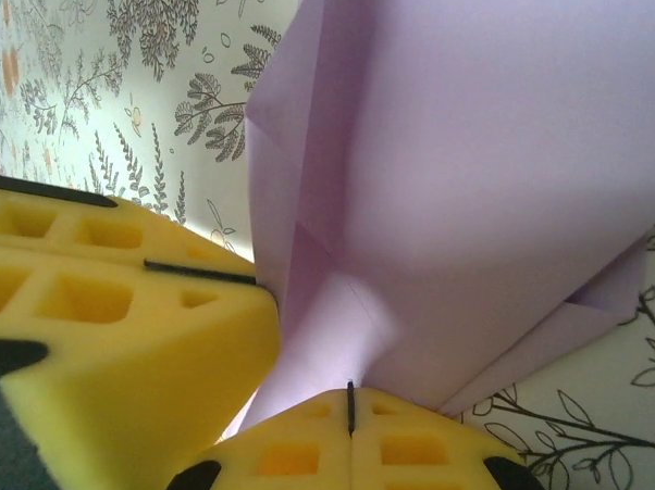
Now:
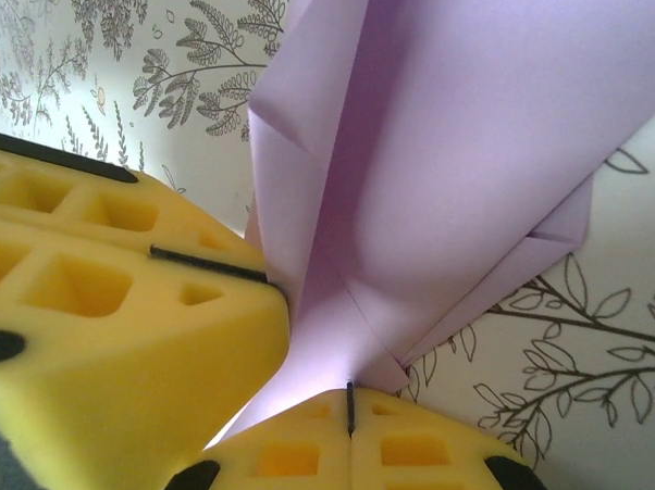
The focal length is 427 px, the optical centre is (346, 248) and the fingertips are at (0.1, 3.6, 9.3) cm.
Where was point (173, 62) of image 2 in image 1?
[226, 90]
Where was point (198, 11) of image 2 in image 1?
[261, 37]
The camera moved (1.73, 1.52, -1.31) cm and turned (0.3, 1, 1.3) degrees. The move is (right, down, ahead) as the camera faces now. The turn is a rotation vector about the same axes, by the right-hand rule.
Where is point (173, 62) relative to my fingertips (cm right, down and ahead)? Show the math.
Match in image 1: (226, 90)
Lens distortion: small
Without the rotation = (226, 90) rotated by (-0.3, -1, -1.3) degrees = (215, 95)
Shift in x = 215 - 173 = 42 px
Pixels from centre = 215 - 346 = -131 px
Depth = (focal length * move right - pixels from centre * move ahead) / shift = (427 * 1.73 - (-131) * (-1.31)) / 42 = (738.71 - 171.61) / 42 = 567.1 / 42 = 13.5 cm
Right of the camera = (x - centre x) * depth / focal length = (173 - 346) * 13.5 / 427 = -5.5 cm
Down from the camera = (y - centre y) * depth / focal length = (62 - 248) * 13.5 / 427 = -5.9 cm
Offset = (right, down, depth) - fingertips = (-5.5, -5.9, 13.5) - (0.1, 3.6, 9.3) = (-5.6, -9.5, 4.2) cm
If I closed now, would that point be between the fingertips? no
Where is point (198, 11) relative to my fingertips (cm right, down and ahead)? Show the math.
Match in image 1: (261, 37)
Lens distortion: small
Without the rotation = (261, 37) rotated by (-0.3, -1, -1.3) degrees = (249, 41)
Shift in x = 249 - 198 = 51 px
Pixels from centre = 249 - 346 = -97 px
Depth = (focal length * move right - pixels from centre * move ahead) / shift = (427 * 1.73 - (-97) * (-1.31)) / 51 = (738.71 - 127.07) / 51 = 611.64 / 51 = 12.0 cm
Right of the camera = (x - centre x) * depth / focal length = (198 - 346) * 12.0 / 427 = -4.2 cm
Down from the camera = (y - centre y) * depth / focal length = (11 - 248) * 12.0 / 427 = -6.7 cm
Offset = (right, down, depth) - fingertips = (-4.2, -6.7, 12.0) - (0.1, 3.6, 9.3) = (-4.3, -10.3, 2.7) cm
If I closed now, would that point be between the fingertips? no
